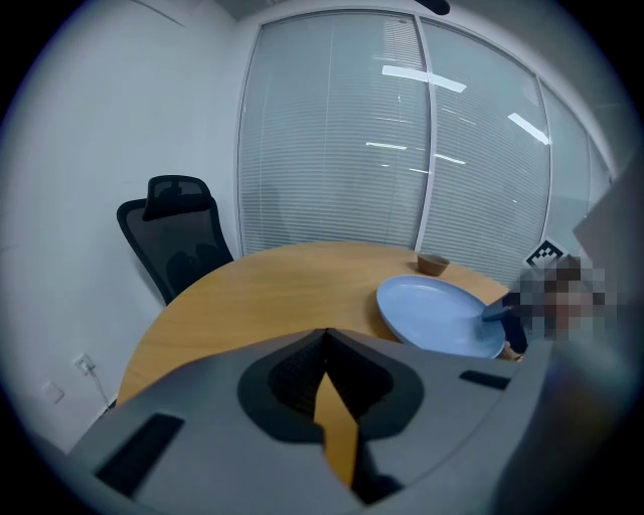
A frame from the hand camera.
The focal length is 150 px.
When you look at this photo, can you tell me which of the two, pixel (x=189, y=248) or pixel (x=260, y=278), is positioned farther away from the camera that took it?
That's pixel (x=189, y=248).
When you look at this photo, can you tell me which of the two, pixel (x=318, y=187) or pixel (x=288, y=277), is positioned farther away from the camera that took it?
That's pixel (x=318, y=187).
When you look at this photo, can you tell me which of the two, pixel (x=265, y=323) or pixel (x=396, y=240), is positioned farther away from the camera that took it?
That's pixel (x=396, y=240).
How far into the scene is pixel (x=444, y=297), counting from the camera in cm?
Its depth is about 30.0 cm.
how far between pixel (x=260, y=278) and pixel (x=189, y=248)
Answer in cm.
About 49.3 cm apart.
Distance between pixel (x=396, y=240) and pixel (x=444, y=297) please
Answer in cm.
Looks like 49.8 cm.
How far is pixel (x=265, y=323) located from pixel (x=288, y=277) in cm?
Roughly 15.7 cm in a straight line.
